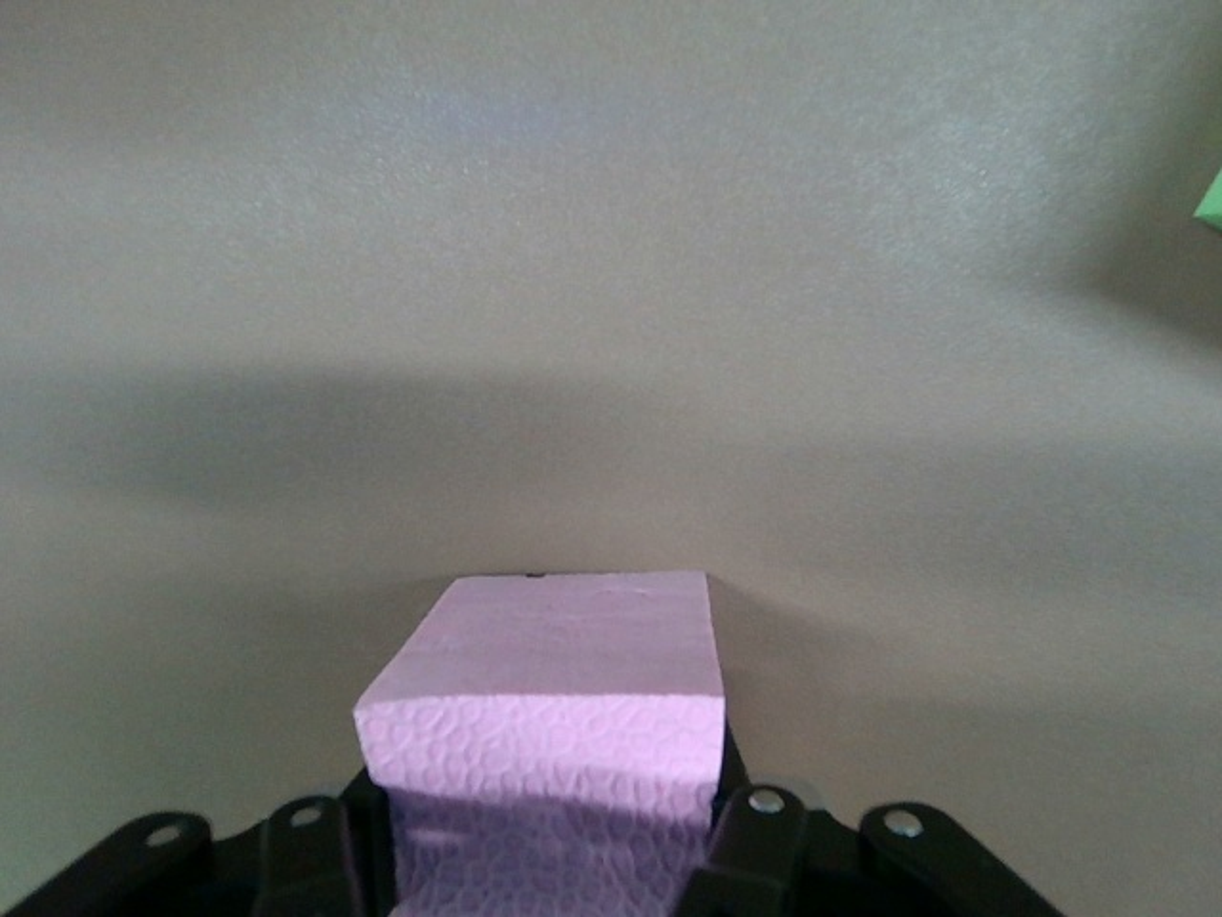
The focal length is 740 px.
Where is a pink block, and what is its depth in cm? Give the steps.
Position in the image: (541, 726)
Endpoints: (364, 752), (721, 742)
Span in pixels = sqrt((721 - 364)^2 + (752 - 742)^2) = 357 px
Actual span: about 5.7 cm
Distance from the camera = focal length * actual span / span in pixels = 740 * 5.7 / 357 = 11.8 cm
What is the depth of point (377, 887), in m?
0.09
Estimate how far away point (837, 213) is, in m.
0.16
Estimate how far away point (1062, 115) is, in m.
0.15
